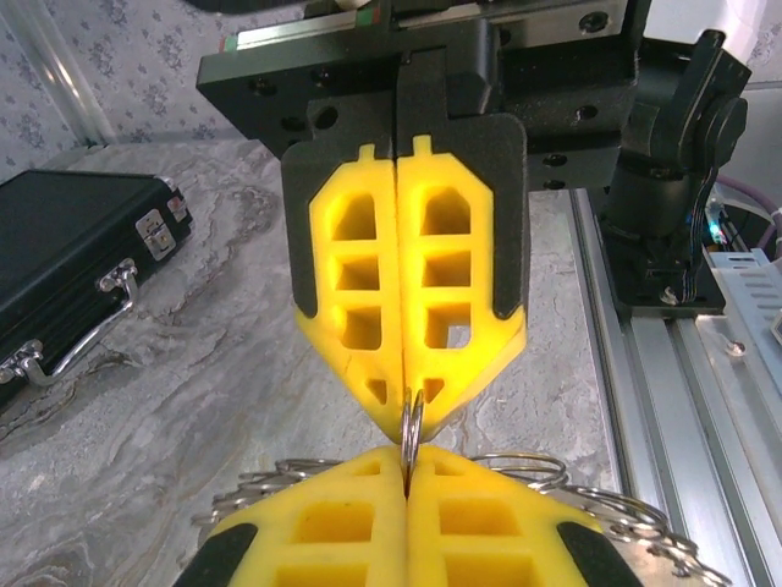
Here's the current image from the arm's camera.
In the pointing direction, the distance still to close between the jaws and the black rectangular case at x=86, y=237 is 11.2 inches.
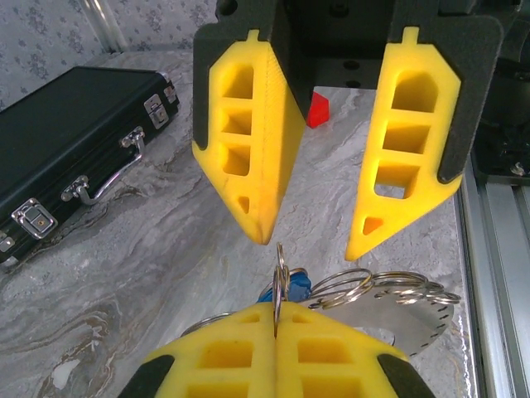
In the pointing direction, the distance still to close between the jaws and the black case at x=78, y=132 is 11.5 inches.
